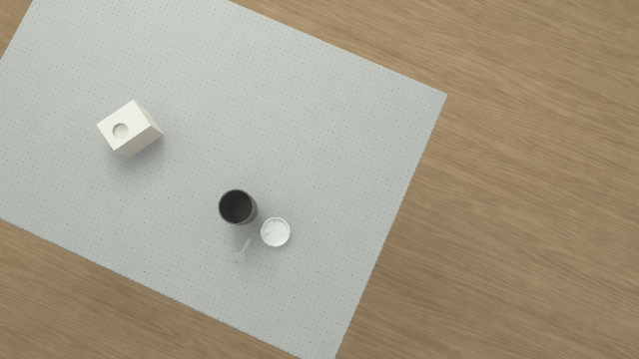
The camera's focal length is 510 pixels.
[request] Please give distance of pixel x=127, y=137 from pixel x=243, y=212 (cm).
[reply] 26 cm
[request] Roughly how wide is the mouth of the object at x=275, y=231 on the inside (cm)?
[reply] 5 cm
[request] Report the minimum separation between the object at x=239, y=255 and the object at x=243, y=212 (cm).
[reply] 3 cm
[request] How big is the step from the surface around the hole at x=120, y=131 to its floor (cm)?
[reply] 1 cm
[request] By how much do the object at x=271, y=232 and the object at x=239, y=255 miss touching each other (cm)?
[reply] 2 cm
